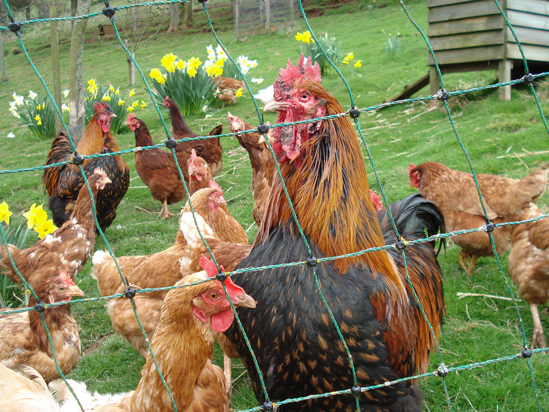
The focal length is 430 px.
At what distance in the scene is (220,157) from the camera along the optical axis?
7262mm

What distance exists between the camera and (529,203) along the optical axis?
4.02m

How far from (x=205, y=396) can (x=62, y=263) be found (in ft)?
8.63

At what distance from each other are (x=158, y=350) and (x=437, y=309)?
1902 mm

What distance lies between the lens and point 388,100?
9844 millimetres

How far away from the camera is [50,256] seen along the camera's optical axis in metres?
4.32

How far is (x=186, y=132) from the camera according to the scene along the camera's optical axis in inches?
294

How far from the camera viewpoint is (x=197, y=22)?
2409 centimetres

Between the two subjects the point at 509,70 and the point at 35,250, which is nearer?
the point at 35,250

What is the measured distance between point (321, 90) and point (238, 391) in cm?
242

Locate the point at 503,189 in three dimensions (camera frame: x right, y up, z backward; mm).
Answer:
(2188, 161, -4141)

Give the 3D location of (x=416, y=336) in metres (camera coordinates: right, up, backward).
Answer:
(0.84, -0.77, -2.55)

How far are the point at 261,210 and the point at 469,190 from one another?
2.16m

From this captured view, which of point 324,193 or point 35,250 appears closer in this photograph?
point 324,193

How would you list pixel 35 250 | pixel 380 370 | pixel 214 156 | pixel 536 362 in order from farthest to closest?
pixel 214 156 > pixel 35 250 > pixel 536 362 > pixel 380 370

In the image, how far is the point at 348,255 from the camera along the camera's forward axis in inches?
68.7

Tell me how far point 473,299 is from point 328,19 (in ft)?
68.9

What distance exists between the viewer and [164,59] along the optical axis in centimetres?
907

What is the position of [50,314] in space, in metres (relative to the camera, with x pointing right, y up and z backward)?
(-1.71, -0.83, -3.32)

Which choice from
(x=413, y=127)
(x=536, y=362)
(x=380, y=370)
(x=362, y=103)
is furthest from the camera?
(x=362, y=103)

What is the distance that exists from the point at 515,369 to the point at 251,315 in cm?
226

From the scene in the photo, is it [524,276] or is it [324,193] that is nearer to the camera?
[324,193]

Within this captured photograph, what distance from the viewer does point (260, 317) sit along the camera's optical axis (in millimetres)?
2209
